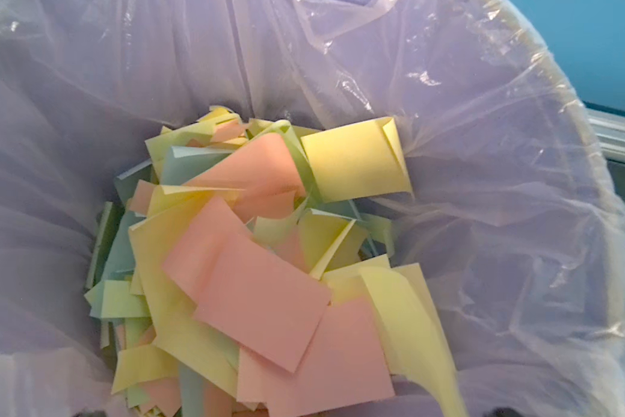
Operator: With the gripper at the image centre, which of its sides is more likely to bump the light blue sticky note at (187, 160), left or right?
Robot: Left
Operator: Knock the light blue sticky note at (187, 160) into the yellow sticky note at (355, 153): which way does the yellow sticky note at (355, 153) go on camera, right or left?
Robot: Right
